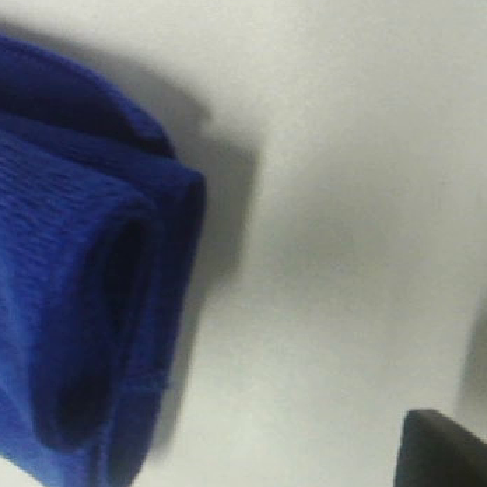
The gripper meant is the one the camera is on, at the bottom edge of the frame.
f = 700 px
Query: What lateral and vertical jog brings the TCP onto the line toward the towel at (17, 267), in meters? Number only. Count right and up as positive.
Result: -0.029, +0.032
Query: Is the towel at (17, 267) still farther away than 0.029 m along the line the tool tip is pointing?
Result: No.
